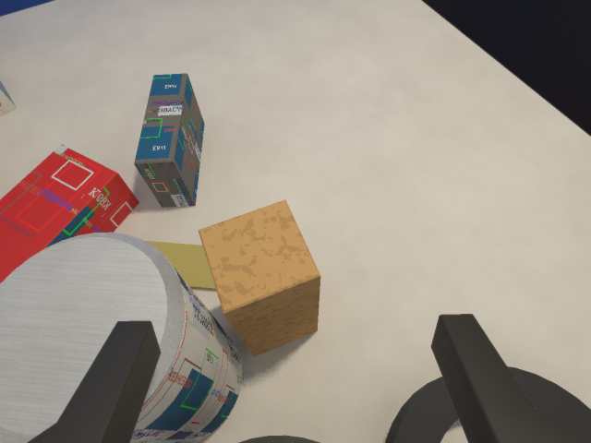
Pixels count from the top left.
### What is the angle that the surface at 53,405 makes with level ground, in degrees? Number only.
0

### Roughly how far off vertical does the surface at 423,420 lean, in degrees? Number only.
90

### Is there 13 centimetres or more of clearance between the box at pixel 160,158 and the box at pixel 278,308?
No

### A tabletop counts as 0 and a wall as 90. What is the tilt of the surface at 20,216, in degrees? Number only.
0

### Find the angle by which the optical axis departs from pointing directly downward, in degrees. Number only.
30

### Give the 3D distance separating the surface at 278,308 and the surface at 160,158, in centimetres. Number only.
13

